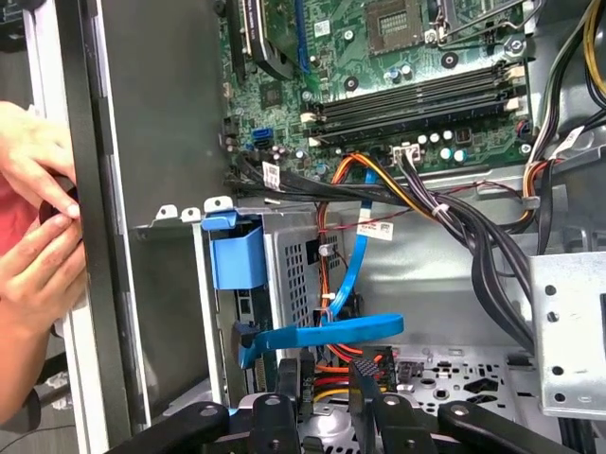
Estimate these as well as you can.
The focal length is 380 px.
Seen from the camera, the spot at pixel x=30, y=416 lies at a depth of 64.2 centimeters.
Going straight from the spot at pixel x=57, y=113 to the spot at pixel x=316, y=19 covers 35.4 centimeters.
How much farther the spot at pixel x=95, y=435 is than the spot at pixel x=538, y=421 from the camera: 28.0 centimeters.
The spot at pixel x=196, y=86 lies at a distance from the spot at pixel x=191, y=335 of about 19.7 centimeters.
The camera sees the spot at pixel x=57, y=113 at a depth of 46.5 centimeters.
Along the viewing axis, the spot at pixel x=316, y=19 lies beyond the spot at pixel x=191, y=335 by 4.3 centimeters.
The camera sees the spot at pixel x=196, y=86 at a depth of 30.6 centimeters.
